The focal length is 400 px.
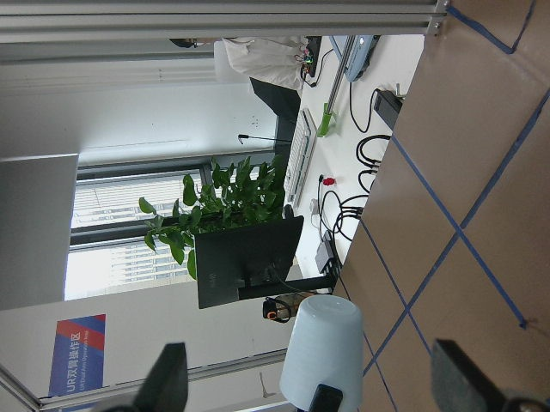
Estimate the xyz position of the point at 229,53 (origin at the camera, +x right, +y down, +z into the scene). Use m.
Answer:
(-0.186, -0.604, 1.582)

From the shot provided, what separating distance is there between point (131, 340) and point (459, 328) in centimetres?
232.6

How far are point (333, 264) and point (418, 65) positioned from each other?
0.769 m

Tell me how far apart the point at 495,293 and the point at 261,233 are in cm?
68.1

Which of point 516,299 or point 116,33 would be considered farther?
point 516,299

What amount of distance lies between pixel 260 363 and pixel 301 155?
74.7 centimetres

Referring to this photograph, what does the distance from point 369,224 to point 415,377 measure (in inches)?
12.60

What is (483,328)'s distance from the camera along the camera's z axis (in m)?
0.580

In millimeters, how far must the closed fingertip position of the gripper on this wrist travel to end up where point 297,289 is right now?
1138

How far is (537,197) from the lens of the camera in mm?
465

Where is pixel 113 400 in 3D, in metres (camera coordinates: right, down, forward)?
(-0.501, 0.599, 1.226)

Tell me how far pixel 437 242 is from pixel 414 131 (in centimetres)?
19.1

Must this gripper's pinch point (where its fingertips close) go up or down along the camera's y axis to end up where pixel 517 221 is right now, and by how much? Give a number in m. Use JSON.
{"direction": "up", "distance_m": 0.039}

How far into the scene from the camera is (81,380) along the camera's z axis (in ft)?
7.609

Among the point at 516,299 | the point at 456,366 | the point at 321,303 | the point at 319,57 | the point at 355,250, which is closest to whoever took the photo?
the point at 456,366

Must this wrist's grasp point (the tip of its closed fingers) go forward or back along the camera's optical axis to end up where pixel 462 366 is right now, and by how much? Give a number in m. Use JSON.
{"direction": "back", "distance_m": 0.037}

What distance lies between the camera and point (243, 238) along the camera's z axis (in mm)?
1127

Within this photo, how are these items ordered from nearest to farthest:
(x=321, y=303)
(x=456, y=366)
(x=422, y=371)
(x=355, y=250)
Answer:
(x=456, y=366) < (x=321, y=303) < (x=422, y=371) < (x=355, y=250)

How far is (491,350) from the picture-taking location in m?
0.568

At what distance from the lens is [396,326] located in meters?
0.829

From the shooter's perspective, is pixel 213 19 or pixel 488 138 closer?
pixel 213 19

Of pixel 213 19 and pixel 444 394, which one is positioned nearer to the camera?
pixel 444 394

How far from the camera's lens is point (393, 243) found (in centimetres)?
79.7

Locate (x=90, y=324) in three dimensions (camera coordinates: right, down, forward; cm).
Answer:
(-119.8, 76.1, 256.9)

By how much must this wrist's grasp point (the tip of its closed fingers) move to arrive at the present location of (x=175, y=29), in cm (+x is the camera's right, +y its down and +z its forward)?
(-13.5, -27.4, 32.8)

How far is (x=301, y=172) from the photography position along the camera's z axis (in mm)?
1499

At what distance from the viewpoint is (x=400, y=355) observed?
824 millimetres
